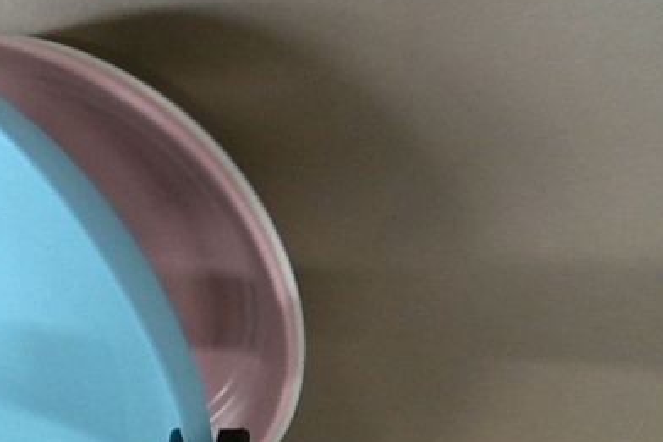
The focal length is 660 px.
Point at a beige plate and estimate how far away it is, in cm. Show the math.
Pixel: (293, 305)
Endpoints: (20, 38), (298, 394)
Apparent size = sqrt((298 - 20)^2 + (394 - 38)^2) = 452 px
Real size: about 13.9 cm
Depth = focal length * real size / apparent size = 660 * 13.9 / 452 = 20.3 cm
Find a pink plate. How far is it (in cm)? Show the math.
Pixel: (200, 271)
Endpoints: (21, 38), (298, 395)
Apparent size = sqrt((298 - 21)^2 + (395 - 38)^2) = 452 px
Real size: about 13.9 cm
Depth = focal length * real size / apparent size = 660 * 13.9 / 452 = 20.3 cm
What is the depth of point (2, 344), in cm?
18.8
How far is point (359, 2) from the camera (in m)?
0.187
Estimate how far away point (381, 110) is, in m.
0.198
